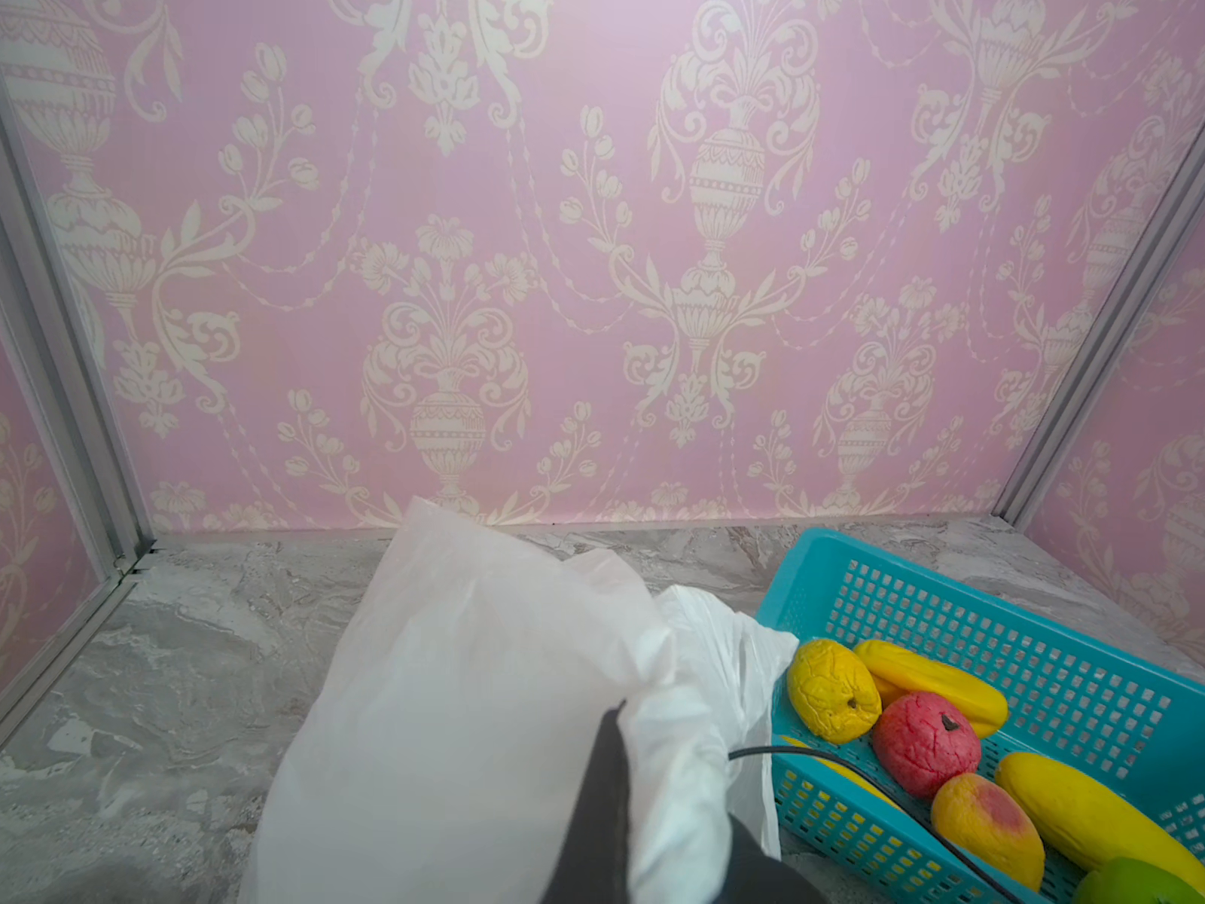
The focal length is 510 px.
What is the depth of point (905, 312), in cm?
66.1
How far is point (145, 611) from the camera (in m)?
0.453
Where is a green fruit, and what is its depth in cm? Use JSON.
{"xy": [1132, 877], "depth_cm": 32.2}
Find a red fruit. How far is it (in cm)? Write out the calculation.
Location: (926, 745)
Opposite edges: (885, 767), (964, 717)
Apparent size = √((964 − 885)² + (767 − 717)²) = 93 px
Real size ≈ 7.5 cm
Depth = focal length × real size ÷ apparent size = 510 × 7.5 ÷ 93 = 41.1 cm
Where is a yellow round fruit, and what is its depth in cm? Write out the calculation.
Location: (831, 682)
Opposite edges: (798, 713), (865, 668)
Apparent size = √((865 − 798)² + (713 − 668)²) = 81 px
Real size ≈ 6.8 cm
Depth = focal length × real size ÷ apparent size = 510 × 6.8 ÷ 81 = 42.8 cm
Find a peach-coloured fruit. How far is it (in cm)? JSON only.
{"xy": [977, 814], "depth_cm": 34.7}
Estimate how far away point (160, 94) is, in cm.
40.5
